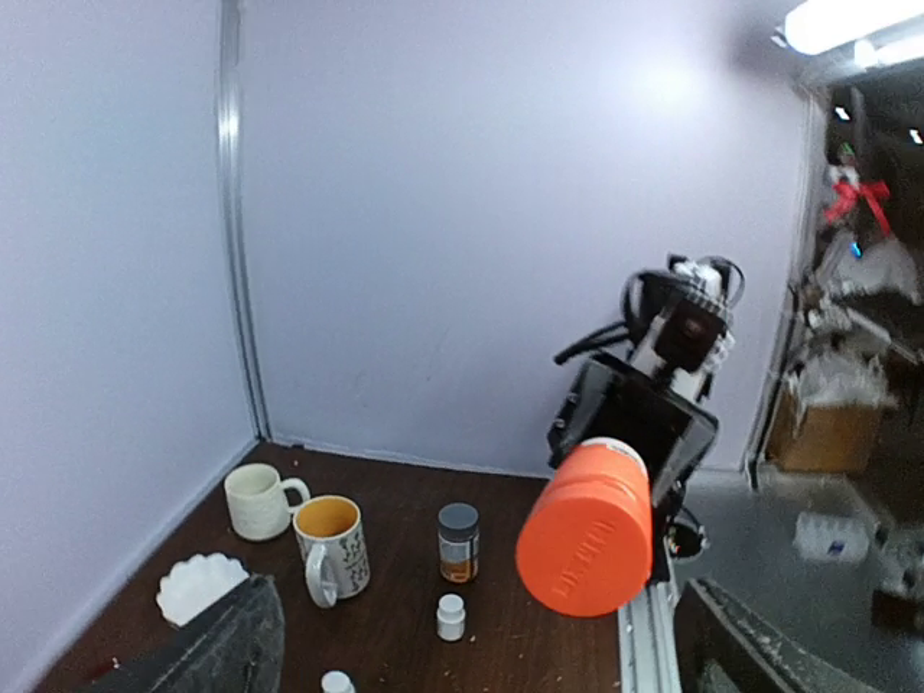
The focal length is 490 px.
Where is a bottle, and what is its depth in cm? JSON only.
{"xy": [456, 519], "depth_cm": 60.2}
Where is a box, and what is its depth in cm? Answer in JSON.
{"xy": [832, 441], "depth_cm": 79.6}
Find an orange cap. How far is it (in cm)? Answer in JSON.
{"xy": [585, 537], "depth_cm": 16.7}
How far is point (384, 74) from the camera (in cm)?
70.4
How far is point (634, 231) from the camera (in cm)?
73.8
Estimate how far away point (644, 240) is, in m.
0.740
